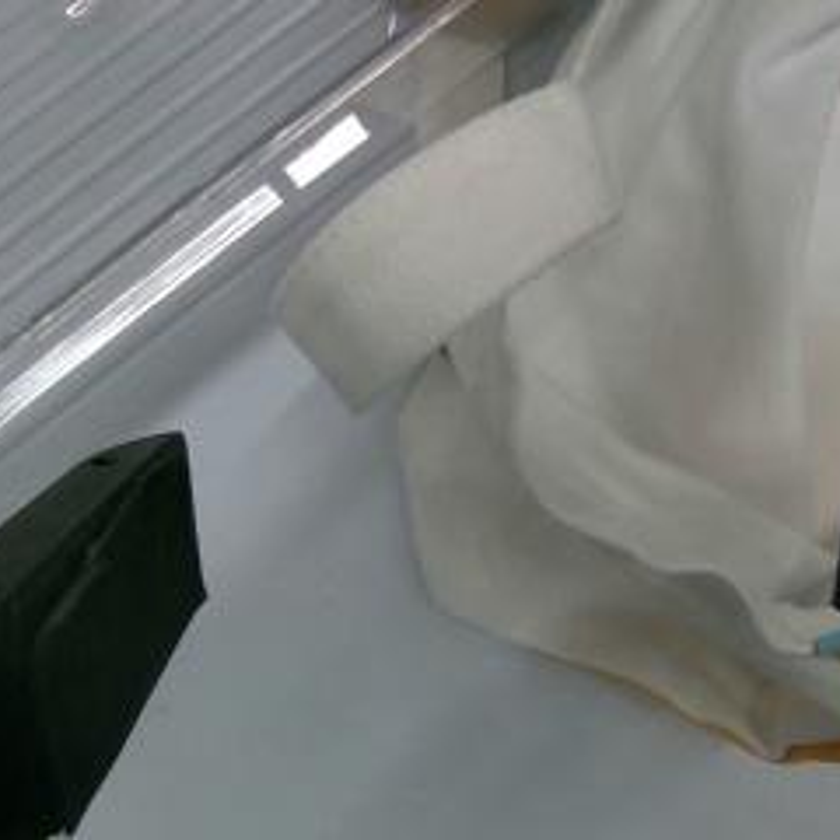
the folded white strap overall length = 56 mm.
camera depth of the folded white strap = 106 mm.
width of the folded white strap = 22 mm.
